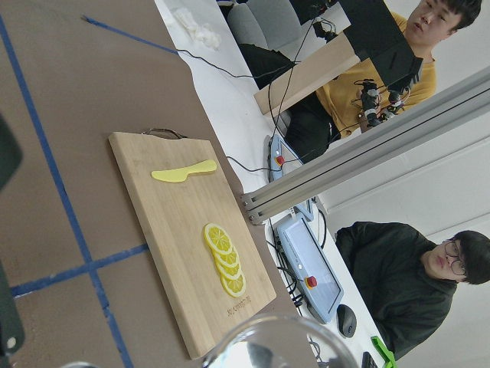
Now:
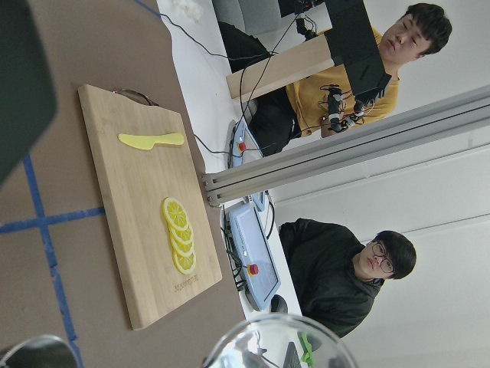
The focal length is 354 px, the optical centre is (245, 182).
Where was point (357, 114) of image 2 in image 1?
[394, 105]
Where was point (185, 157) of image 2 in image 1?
[220, 181]
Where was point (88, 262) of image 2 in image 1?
[138, 298]
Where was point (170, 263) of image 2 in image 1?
[219, 288]
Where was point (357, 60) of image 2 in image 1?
[383, 50]
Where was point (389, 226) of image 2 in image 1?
[455, 215]
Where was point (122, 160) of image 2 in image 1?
[157, 196]
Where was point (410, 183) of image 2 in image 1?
[471, 165]
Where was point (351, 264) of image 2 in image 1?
[420, 263]
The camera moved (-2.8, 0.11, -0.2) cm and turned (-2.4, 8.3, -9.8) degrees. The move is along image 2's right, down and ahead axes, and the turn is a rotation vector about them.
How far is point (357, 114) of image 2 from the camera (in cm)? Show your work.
In image 1: (394, 105)
Lens distortion: small
With the camera's turn undone = (394, 105) rotated by (2.4, -8.3, 9.8) degrees = (349, 115)
Parallax in x = 349 − 357 = -8 px, too small to triangulate
Estimated depth ≈ 126.4 cm
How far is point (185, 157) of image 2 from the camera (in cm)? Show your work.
In image 1: (220, 181)
Lens distortion: small
With the camera's turn undone = (220, 181) rotated by (2.4, -8.3, 9.8) degrees = (170, 157)
Parallax in x = 170 − 185 = -15 px
Pixels from centre = 170 − 245 = -75 px
Depth = (focal length × move right − pixels from centre × move ahead) ÷ parallax = (354 × (-2.8) − (-75) × (-0.2)) ÷ (-15) = (-991.2 − 15) ÷ (-15) = -1006.2 ÷ (-15) = 67.1 cm
